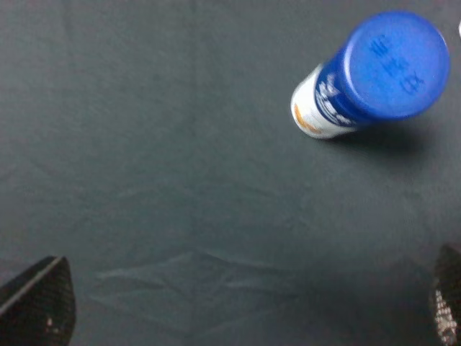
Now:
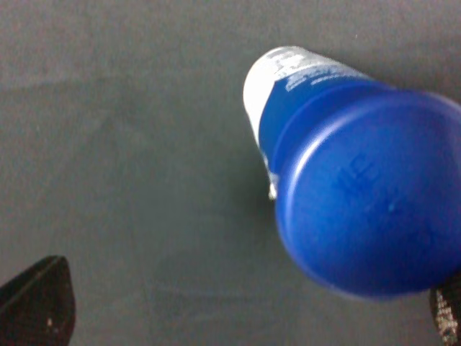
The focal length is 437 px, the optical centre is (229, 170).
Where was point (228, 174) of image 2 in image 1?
[270, 162]
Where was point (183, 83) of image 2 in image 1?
[245, 92]
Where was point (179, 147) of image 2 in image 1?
[236, 137]
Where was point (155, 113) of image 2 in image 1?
[223, 110]
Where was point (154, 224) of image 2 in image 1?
[209, 196]
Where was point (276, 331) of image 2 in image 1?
[295, 304]
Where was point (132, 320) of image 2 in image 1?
[178, 280]
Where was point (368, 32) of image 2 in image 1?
hidden
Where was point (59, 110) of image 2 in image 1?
[157, 101]
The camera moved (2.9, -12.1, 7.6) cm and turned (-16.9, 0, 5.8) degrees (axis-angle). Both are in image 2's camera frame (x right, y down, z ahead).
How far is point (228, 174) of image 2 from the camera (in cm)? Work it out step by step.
Match in image 1: (270, 162)
Lens distortion: small
Without the rotation = (270, 162) rotated by (16.9, 0, -5.8) degrees = (264, 24)
Shift in y = 24 - 174 = -150 px
Pixels from centre = 24 - 170 = -146 px
Depth = (focal length · move down - pixels from centre · move ahead) / shift = (437 · (-12.1) - (-146) · 7.6) / (-150) = (-5287.7 - (-1109.6)) / (-150) = -4178.1 / (-150) = 27.9 cm
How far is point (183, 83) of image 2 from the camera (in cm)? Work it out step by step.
Match in image 1: (245, 92)
Lens distortion: small
Without the rotation = (245, 92) rotated by (16.9, 0, -5.8) degrees = (231, -54)
Shift in y = -54 - 83 = -137 px
Pixels from centre = -54 - 170 = -224 px
Depth = (focal length · move down - pixels from centre · move ahead) / shift = (437 · (-12.1) - (-224) · 7.6) / (-137) = (-5287.7 - (-1702.4)) / (-137) = -3585.3 / (-137) = 26.2 cm
